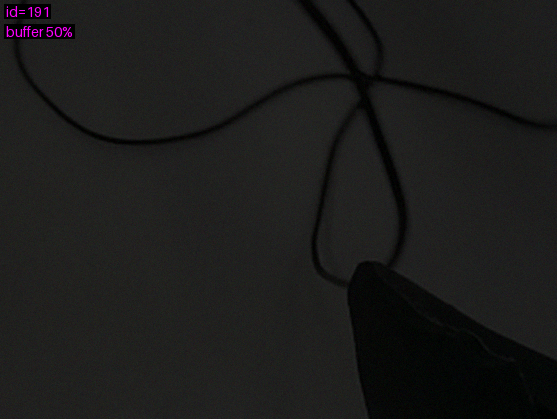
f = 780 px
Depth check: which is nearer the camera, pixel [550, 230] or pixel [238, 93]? Pixel [550, 230].
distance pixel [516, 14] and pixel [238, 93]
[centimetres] 15.6 cm.
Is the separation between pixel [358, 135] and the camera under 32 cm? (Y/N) N.
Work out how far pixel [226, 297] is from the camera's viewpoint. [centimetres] 38.8 cm.
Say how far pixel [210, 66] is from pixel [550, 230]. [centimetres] 20.6 cm.
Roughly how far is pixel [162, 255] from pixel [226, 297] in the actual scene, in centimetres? 4.3 cm.
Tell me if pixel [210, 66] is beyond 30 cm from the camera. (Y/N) Y.
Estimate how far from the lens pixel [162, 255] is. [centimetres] 40.4 cm.
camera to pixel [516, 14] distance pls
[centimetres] 43.4 cm.
